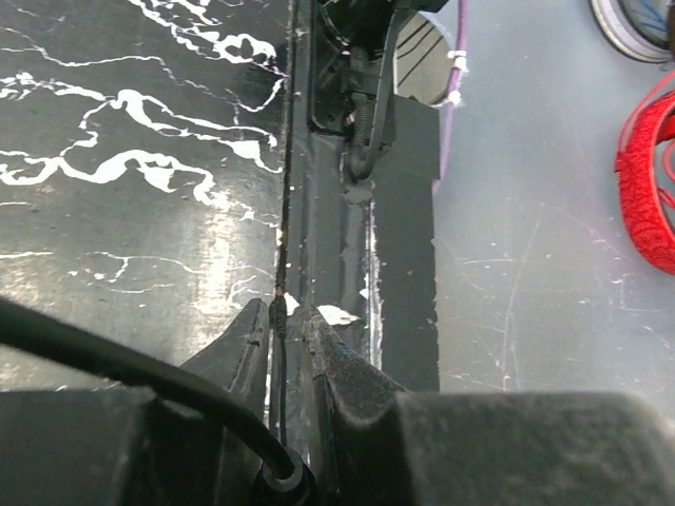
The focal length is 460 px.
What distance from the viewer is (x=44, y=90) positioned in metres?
0.248

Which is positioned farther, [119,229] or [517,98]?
[517,98]

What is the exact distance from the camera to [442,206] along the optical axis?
36.7 cm

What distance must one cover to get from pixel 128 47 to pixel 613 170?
45.9 cm

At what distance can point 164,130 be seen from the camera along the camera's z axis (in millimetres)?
276

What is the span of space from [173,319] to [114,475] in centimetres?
23.9

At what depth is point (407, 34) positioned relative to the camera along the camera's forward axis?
39.4 cm

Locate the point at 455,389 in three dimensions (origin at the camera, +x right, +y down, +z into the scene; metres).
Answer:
(0.083, 0.098, 0.333)

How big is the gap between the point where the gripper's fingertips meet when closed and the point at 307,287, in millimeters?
152

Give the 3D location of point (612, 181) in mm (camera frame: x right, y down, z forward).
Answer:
(271, -70, 479)

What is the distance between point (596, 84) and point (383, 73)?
292mm

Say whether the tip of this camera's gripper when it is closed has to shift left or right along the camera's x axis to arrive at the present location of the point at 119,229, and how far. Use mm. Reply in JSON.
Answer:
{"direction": "left", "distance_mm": 108}

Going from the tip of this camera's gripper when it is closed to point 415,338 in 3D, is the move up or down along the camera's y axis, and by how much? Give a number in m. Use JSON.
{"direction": "down", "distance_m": 0.041}

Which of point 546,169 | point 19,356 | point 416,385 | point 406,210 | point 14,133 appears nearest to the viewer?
point 19,356

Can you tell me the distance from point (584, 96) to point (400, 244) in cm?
29.8

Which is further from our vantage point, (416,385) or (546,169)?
(546,169)

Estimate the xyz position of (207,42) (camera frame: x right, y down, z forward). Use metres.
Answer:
(-0.089, -0.144, 0.304)

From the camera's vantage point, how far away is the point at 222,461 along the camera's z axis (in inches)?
2.19

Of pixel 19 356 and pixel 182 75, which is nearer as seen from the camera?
pixel 19 356

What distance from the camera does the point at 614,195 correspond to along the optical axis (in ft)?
1.559

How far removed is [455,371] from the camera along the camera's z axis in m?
0.337

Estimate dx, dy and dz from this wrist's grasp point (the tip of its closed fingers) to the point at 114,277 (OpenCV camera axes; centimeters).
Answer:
(-10.7, -0.5, 9.6)

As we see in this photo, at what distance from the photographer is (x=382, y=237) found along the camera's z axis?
1.094 ft

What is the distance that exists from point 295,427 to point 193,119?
8.04 inches

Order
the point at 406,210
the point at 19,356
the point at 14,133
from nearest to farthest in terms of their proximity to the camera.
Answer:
the point at 19,356
the point at 14,133
the point at 406,210

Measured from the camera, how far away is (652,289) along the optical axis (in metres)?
0.469

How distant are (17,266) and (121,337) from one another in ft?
0.216
